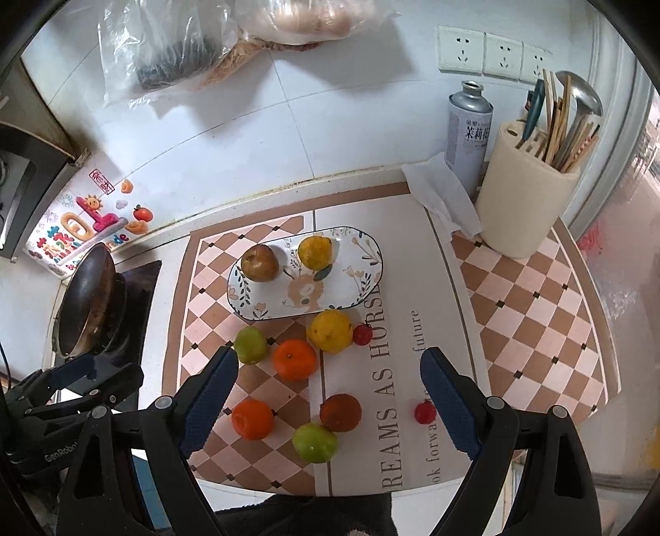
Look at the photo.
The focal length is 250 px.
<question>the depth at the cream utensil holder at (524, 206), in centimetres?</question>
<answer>28.2 centimetres</answer>
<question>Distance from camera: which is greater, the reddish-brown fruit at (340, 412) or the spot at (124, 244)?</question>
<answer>the spot at (124, 244)</answer>
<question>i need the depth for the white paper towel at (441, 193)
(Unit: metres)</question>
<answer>0.436 metres</answer>
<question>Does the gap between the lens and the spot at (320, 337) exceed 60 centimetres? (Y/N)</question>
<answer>N</answer>
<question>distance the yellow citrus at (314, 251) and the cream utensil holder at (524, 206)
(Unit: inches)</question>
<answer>13.4 inches</answer>
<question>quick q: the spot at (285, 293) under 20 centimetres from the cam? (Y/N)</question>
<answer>N</answer>
